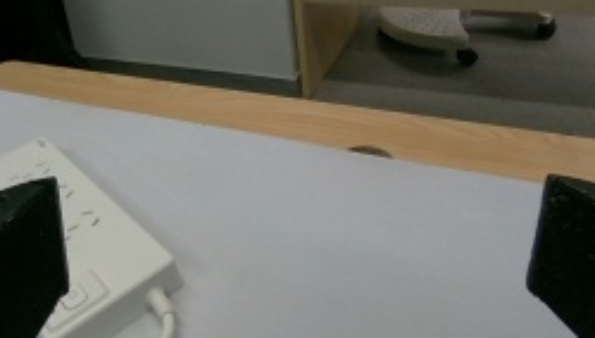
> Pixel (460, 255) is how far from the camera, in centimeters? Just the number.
33.0
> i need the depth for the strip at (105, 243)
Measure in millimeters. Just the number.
325
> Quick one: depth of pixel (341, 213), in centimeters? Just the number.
36.8
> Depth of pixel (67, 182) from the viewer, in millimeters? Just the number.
381
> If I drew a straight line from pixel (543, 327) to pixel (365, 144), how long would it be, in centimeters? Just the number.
21.9
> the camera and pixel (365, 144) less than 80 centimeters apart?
Yes
